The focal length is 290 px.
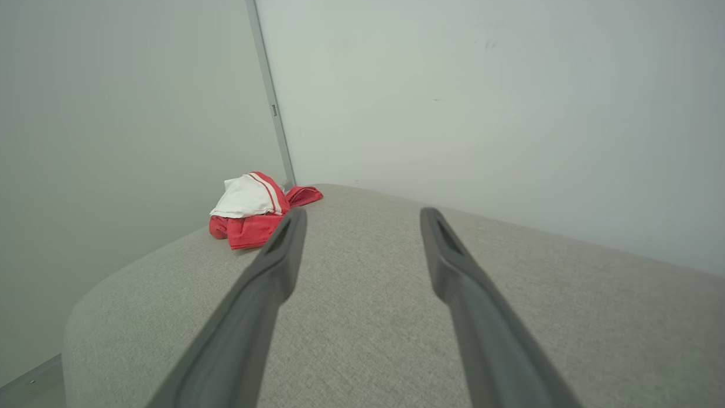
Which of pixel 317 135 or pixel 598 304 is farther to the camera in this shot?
pixel 317 135

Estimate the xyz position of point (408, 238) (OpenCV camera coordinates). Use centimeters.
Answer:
(6.4, 4.8, 40.0)

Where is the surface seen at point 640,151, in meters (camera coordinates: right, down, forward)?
(0.409, -0.077, 0.404)

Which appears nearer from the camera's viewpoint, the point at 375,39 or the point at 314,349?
the point at 314,349

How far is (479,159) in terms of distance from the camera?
57.5cm

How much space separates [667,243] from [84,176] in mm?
1156

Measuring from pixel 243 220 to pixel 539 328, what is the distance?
1.287ft

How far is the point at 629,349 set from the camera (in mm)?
217

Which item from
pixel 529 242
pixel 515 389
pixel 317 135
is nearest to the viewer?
pixel 515 389

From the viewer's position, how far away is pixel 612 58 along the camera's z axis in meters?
0.39

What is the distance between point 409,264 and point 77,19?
0.87 meters

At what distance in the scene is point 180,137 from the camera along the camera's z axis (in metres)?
0.78

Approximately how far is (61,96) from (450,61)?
837mm

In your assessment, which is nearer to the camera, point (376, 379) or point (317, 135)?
point (376, 379)

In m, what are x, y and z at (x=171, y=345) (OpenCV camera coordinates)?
(-0.196, 0.144, 0.285)

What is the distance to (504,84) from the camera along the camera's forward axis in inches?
19.52

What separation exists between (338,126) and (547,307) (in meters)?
0.68

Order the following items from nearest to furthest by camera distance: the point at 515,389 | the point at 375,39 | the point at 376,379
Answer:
the point at 515,389, the point at 376,379, the point at 375,39

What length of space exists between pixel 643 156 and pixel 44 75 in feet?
3.69

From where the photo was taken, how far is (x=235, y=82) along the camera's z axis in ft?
2.82

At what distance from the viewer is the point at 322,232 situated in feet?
1.44

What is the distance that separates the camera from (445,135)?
23.84 inches

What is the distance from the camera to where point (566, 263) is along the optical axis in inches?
12.81
